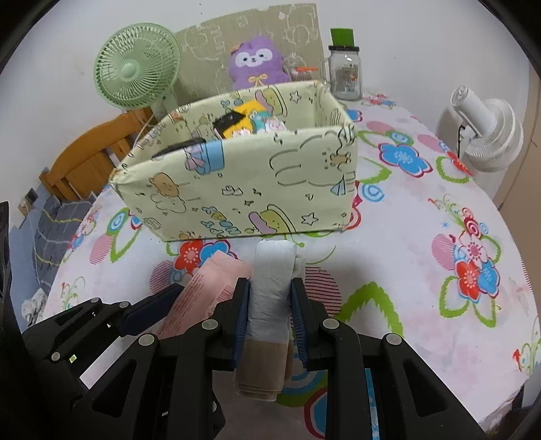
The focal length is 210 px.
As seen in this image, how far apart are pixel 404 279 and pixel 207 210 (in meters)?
0.167

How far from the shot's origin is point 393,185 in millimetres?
200

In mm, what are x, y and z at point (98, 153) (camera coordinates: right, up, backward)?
(-699, 322, -596)

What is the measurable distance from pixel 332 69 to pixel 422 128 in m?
0.235

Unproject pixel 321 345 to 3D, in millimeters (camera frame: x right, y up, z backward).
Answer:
(20, -44, -70)

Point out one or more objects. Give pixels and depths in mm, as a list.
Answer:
- white roll [271, 291]: 113 mm

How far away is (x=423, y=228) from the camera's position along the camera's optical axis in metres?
0.160

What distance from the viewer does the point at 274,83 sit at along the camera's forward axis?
38.4cm

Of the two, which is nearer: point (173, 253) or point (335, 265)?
point (335, 265)

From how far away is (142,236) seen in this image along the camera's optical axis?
228 millimetres

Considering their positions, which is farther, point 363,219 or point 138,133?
point 138,133

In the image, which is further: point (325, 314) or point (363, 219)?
point (363, 219)

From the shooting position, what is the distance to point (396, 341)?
6.2 cm

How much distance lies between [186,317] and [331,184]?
0.133m

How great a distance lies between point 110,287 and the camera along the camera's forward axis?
18.7 cm

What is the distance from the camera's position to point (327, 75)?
0.381m

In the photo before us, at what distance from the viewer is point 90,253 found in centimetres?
23.5

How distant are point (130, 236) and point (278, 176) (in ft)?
0.730
